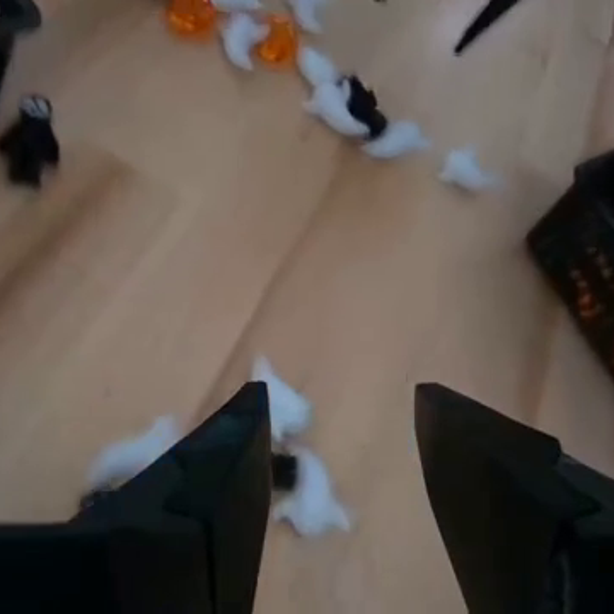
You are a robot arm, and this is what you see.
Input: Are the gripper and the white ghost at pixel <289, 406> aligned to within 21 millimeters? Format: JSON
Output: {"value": false}
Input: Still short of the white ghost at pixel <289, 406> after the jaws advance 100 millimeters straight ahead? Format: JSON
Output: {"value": false}
